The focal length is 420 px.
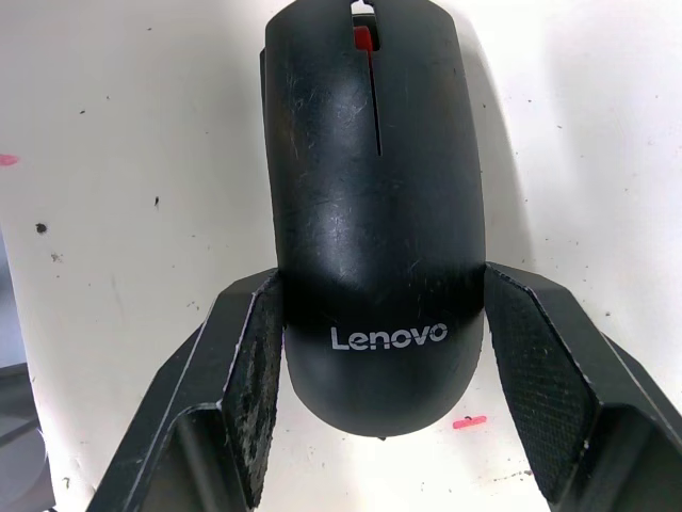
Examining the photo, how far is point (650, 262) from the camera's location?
13.4cm

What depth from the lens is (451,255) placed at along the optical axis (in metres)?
0.091

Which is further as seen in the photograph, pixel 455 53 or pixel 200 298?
pixel 200 298

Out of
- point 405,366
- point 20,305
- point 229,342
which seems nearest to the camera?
point 229,342

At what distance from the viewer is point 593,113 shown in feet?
0.435

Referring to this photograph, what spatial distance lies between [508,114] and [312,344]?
0.096 metres

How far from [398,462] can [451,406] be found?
1.83 inches

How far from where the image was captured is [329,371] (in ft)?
0.297

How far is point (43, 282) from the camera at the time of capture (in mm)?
128

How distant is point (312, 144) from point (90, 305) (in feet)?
0.295

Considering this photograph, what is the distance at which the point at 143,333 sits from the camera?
0.425 ft

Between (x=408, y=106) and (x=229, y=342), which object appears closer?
(x=229, y=342)

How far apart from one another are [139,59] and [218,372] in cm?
11.2

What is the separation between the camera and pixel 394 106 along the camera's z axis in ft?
0.302

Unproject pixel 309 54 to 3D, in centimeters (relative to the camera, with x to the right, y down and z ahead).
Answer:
(-0.7, -4.5, 9.5)

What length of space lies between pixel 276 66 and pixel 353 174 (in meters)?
0.035

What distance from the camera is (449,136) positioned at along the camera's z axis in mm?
96

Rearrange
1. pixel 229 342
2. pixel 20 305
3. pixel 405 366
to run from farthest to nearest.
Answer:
pixel 20 305
pixel 405 366
pixel 229 342

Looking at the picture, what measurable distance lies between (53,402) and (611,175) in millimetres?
192

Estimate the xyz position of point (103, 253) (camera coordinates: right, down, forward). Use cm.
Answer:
(-7.3, 0.0, 12.9)

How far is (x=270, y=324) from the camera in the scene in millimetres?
83

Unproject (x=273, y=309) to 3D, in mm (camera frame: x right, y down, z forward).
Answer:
(-14, 12, 86)
